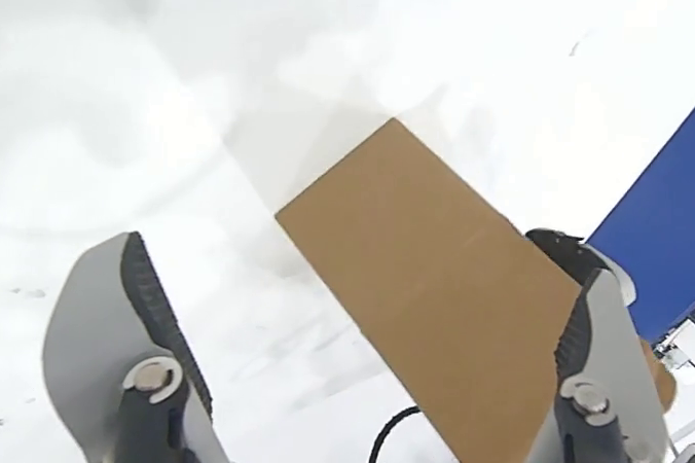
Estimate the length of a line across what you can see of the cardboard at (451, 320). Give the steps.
Real size ≈ 8.0 cm
Edge pixels: (390, 367), (541, 252)
Size in the image = sqrt((541 - 390)^2 + (367 - 252)^2) = 190 px
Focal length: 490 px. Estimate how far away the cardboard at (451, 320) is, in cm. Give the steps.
Depth = focal length * real size / size in the image = 490 * 8.0 / 190 = 20.6 cm
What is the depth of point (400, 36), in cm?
21.6
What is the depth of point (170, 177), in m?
0.198
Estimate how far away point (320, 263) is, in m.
0.234
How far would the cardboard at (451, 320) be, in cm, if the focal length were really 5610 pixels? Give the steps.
Depth = focal length * real size / size in the image = 5610 * 8.0 / 190 = 236.2 cm
